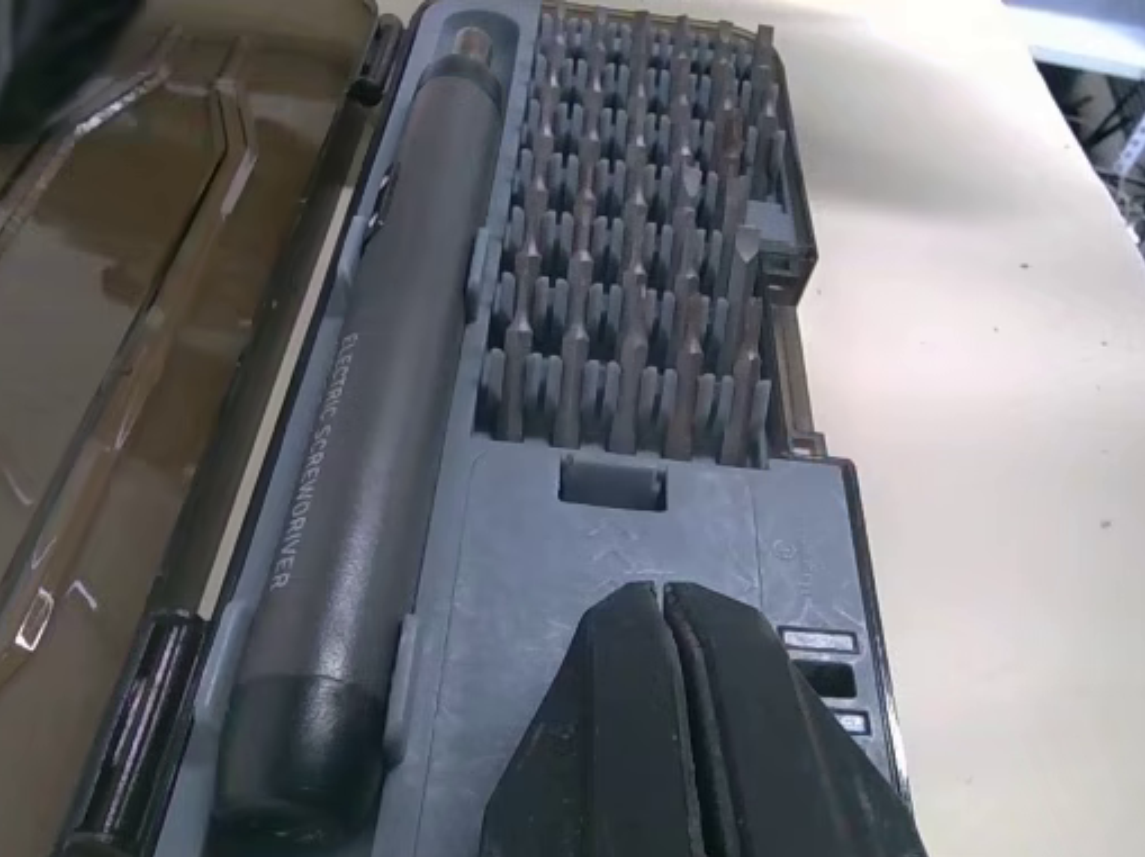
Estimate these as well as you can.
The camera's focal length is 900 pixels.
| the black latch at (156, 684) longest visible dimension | 0.03 meters |
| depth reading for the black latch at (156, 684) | 0.10 meters |
